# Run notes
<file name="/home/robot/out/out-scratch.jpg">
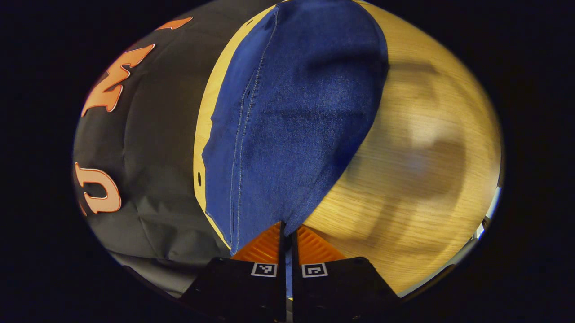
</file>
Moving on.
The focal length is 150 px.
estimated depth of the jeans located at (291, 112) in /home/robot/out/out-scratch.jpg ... 141 millimeters
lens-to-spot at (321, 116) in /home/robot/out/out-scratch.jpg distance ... 117 millimeters
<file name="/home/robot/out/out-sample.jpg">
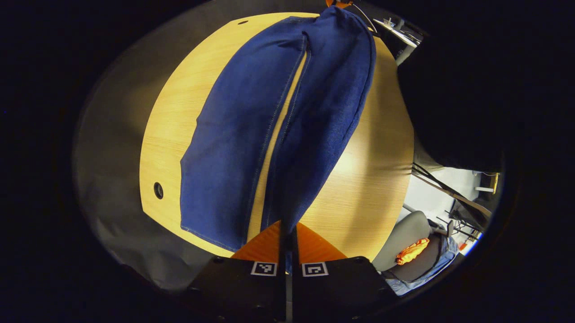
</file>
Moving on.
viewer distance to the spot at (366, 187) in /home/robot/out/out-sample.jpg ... 155 millimeters
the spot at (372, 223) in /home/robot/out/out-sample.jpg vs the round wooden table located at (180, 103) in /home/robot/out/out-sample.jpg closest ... The spot at (372, 223) in /home/robot/out/out-sample.jpg
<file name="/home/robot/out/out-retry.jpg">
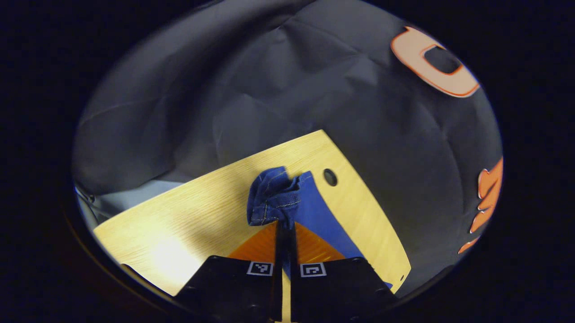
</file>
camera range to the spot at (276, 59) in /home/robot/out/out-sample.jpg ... 147 millimeters
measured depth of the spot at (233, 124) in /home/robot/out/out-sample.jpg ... 161 millimeters
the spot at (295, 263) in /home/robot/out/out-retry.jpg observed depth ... 68 millimeters
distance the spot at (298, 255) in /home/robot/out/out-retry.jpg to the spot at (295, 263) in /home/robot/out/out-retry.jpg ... 11 millimeters
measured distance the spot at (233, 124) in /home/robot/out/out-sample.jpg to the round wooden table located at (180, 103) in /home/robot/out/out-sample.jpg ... 147 millimeters
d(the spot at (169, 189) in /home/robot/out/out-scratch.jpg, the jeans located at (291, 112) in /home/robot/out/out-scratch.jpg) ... 746 millimeters
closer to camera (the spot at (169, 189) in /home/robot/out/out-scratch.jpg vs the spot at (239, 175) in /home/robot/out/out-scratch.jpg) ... The spot at (239, 175) in /home/robot/out/out-scratch.jpg
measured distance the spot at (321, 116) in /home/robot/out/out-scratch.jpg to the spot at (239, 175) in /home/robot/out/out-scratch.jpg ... 166 millimeters
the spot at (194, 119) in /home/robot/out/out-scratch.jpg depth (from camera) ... 583 millimeters
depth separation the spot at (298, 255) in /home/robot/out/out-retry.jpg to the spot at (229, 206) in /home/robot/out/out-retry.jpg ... 81 millimeters
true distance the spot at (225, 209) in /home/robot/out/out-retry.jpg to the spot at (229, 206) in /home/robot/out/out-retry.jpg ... 7 millimeters
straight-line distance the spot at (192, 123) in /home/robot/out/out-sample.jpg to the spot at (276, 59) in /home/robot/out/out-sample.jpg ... 161 millimeters
